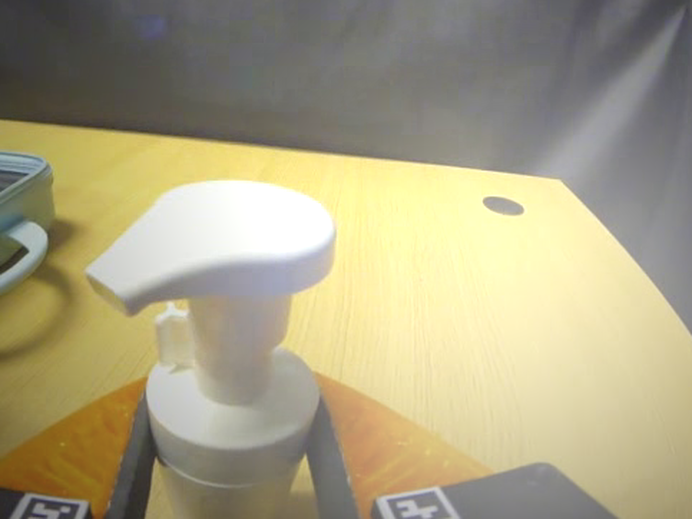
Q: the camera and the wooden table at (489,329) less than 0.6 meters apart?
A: Yep
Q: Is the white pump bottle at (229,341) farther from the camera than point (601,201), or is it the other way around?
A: Point (601,201), I'd say.
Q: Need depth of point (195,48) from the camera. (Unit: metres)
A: Point (195,48) sits about 0.601 meters away.
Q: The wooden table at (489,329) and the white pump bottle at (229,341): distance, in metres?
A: About 0.307 meters.
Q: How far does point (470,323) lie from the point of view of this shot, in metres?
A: Looks like 0.370 meters.
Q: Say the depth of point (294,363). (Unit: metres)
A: Depth: 0.129 meters.
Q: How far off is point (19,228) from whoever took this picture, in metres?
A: Around 0.309 meters.
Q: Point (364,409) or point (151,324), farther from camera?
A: It would be point (151,324).
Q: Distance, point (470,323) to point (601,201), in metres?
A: They're about 0.566 meters apart.
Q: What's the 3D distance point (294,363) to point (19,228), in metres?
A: Roughly 0.317 meters.
